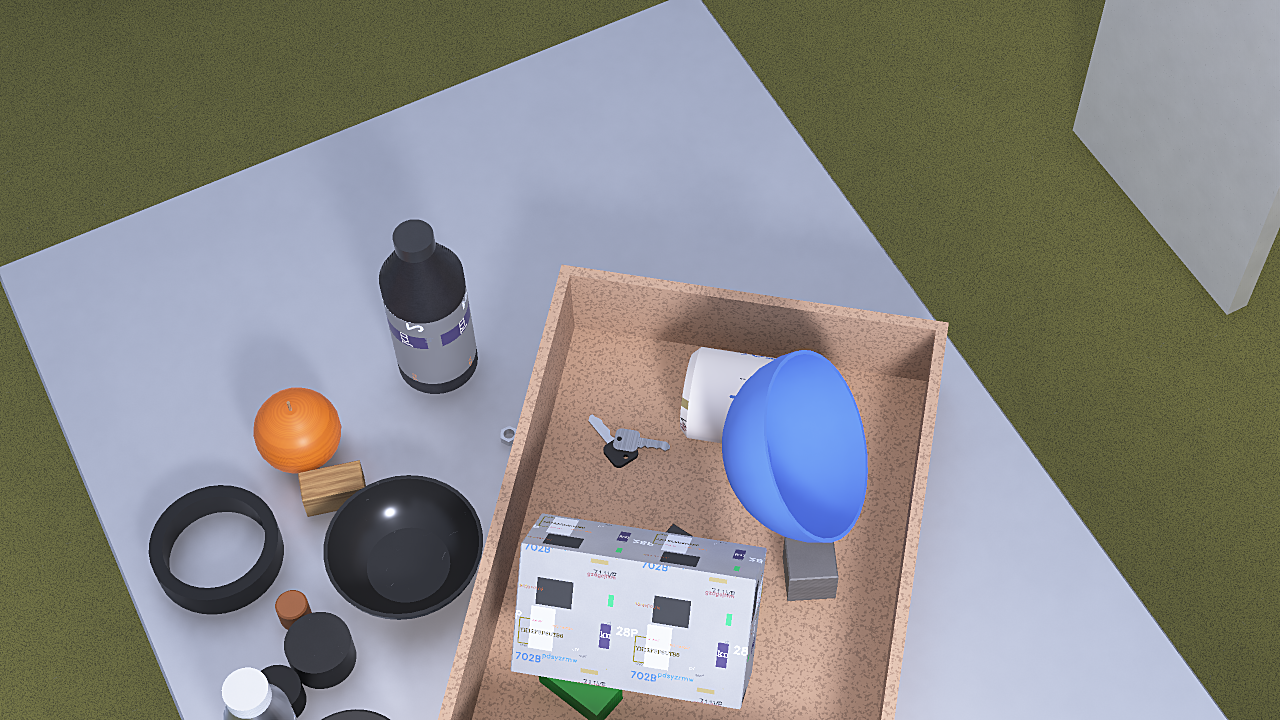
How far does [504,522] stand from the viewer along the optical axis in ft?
4.550

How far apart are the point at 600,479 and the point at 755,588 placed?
9.02 inches

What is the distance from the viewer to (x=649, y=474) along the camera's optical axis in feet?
4.872

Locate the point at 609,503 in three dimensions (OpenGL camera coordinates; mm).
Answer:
(-23, -109, -1472)

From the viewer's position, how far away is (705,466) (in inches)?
58.57

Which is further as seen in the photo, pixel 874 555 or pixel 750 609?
pixel 874 555

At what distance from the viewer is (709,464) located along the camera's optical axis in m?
1.489

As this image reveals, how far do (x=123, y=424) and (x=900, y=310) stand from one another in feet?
2.044

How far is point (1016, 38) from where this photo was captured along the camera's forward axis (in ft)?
9.643

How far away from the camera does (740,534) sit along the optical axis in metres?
1.455

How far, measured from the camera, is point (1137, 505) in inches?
98.44

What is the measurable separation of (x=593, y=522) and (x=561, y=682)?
0.384ft

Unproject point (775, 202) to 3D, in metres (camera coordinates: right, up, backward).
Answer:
(0.114, 0.132, -1.628)

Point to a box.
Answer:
(637, 610)

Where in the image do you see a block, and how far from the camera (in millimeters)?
(330, 487), 1458 millimeters

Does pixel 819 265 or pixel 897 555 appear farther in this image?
pixel 819 265

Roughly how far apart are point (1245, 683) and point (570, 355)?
1.206 meters

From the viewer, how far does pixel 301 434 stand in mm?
1450

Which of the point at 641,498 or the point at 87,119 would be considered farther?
the point at 87,119
